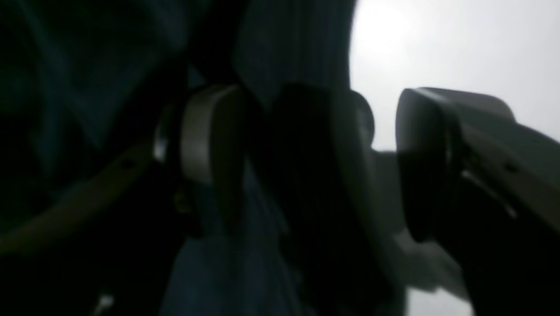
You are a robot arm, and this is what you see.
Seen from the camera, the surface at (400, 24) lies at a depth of 0.107 m.
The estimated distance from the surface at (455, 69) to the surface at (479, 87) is 0.009 m.
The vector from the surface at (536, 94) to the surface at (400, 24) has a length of 0.045 m.
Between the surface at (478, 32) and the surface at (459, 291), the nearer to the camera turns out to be the surface at (478, 32).
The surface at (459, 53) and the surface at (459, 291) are 0.084 m apart.
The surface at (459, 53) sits 0.106 m from the camera.
